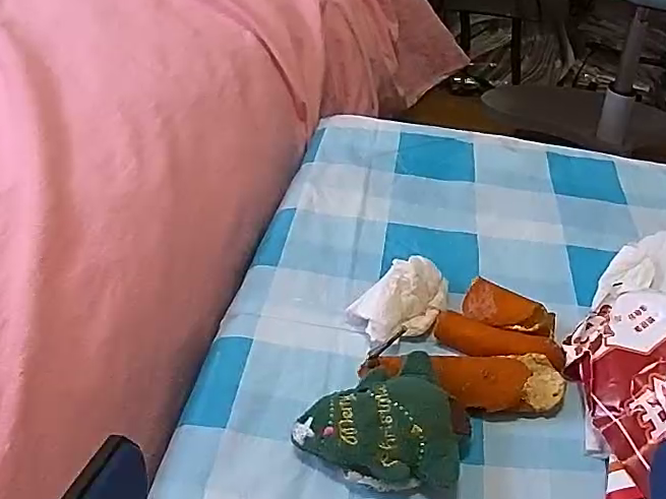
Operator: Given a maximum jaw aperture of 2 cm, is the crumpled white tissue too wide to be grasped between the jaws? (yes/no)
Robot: yes
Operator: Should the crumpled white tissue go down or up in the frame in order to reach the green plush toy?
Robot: down
